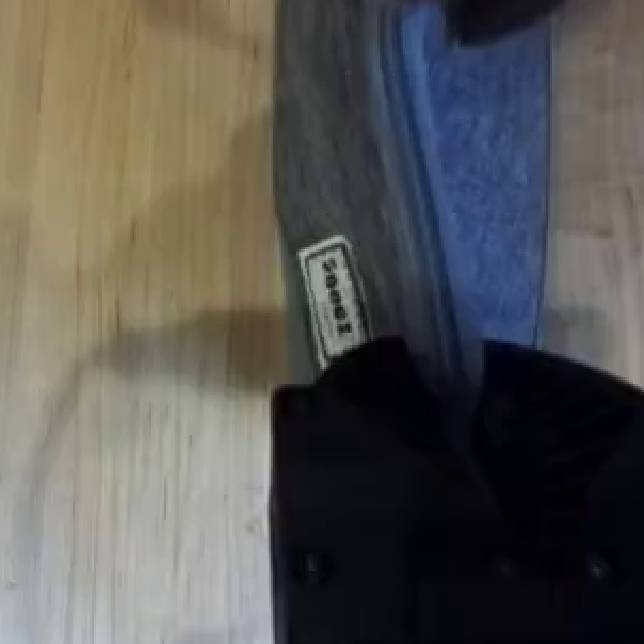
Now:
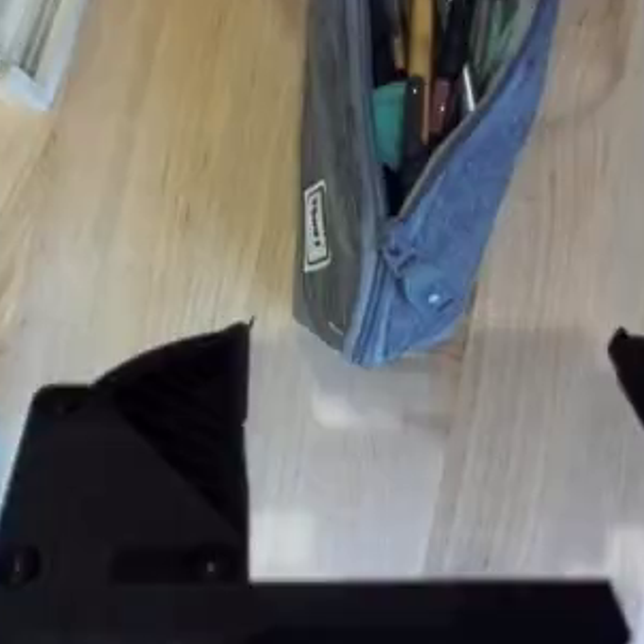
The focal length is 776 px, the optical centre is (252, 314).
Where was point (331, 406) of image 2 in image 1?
hidden
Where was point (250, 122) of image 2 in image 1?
[188, 171]
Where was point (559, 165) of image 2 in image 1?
[633, 177]
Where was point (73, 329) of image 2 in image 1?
out of view
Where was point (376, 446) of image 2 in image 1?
hidden
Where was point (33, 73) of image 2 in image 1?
out of view
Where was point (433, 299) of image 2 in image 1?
hidden
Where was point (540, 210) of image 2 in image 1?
[617, 243]
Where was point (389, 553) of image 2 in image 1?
out of view
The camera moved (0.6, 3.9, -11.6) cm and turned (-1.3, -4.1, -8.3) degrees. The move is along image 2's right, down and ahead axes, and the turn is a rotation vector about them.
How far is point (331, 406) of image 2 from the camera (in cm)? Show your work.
Match in image 1: hidden, so can't triangulate
Depth by eye ≈ 37.3 cm
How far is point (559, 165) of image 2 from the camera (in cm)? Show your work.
Match in image 1: (633, 177)
Lens distortion: small
With the camera's turn undone = (633, 177) rotated by (1.3, 4.1, 8.3) degrees = (724, 216)
Shift in x = 724 - 559 = 165 px
Pixels from centre = 724 - 252 = 472 px
Depth = (focal length · move right - pixels from centre · move ahead) / shift = (776 · 0.6 - 472 · (-11.6)) / 165 = (465.6 - (-5475.2)) / 165 = 5940.8 / 165 = 36.0 cm
